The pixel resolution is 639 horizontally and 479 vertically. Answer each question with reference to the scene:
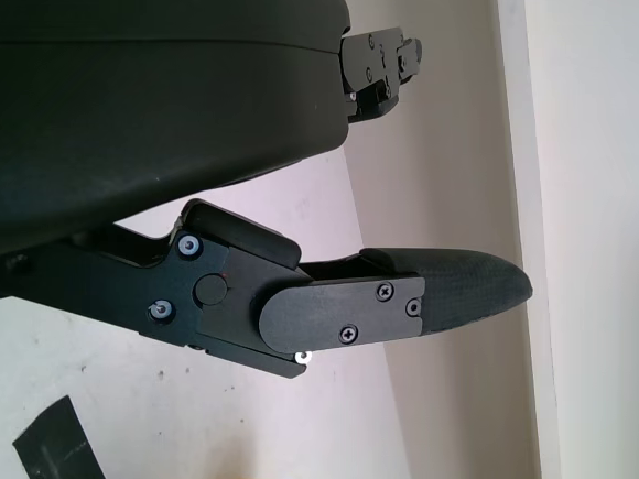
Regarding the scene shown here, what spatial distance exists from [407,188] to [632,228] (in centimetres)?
26.9

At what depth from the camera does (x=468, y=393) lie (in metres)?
0.665

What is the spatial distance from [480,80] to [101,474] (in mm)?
511

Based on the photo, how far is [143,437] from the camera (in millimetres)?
222

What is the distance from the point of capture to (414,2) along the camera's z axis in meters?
0.486

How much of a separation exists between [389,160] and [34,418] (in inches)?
19.18

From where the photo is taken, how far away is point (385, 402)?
2.131 ft

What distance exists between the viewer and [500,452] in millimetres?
697

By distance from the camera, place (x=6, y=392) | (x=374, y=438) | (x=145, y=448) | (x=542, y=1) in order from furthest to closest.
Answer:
(x=374, y=438)
(x=542, y=1)
(x=145, y=448)
(x=6, y=392)

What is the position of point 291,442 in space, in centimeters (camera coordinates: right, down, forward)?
(-2.4, 17.2, 36.5)

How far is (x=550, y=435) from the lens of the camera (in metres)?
0.638

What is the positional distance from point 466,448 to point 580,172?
1.549 feet

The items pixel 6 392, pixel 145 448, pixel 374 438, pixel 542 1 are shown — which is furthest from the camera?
pixel 374 438

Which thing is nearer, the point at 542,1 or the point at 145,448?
the point at 145,448

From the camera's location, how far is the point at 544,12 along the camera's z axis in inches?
17.53

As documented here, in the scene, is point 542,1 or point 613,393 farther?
point 613,393

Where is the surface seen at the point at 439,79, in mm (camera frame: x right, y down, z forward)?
(142, -190, 514)

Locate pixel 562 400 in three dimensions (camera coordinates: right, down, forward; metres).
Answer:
(0.353, 0.234, 0.630)

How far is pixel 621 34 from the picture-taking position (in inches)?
17.40

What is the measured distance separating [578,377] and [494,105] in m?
0.399

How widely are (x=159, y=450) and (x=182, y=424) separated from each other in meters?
0.020

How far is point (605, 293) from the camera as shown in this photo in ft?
1.821

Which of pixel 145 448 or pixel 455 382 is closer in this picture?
pixel 145 448
